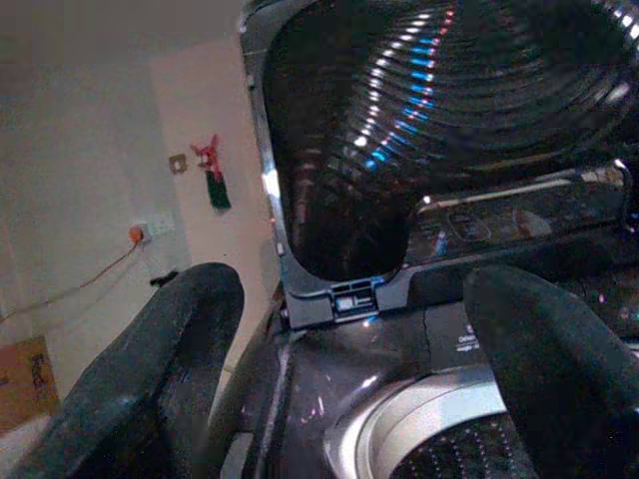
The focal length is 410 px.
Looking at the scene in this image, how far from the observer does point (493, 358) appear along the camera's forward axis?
0.092 metres

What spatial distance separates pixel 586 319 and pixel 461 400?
45.2 centimetres

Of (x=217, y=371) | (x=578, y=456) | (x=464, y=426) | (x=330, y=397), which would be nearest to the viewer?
(x=578, y=456)

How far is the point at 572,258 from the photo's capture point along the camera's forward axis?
1.345 ft

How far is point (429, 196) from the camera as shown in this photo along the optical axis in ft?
1.270

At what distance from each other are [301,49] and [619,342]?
40.9cm

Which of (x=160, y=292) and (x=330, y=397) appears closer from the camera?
(x=160, y=292)

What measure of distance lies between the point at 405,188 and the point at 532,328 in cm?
32.1

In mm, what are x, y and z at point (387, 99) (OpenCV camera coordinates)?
(62, -137, 391)

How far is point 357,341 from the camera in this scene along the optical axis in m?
0.401

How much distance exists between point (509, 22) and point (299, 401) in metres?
0.405

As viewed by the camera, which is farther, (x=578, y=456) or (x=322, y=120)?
(x=322, y=120)

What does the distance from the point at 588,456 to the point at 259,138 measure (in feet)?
1.285

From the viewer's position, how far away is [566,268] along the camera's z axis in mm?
411

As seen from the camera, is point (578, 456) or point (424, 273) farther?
point (424, 273)

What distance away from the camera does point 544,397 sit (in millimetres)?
72

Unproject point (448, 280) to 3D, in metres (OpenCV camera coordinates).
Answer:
(0.127, 0.042, 0.413)

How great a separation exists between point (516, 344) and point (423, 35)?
0.391 meters

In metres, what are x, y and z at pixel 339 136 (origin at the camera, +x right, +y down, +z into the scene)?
(0.015, -0.100, 0.390)

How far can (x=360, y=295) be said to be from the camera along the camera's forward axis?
403mm

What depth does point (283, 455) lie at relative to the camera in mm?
255

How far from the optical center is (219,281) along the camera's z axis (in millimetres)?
88

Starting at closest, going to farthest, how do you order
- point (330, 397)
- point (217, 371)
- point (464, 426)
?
point (217, 371)
point (330, 397)
point (464, 426)
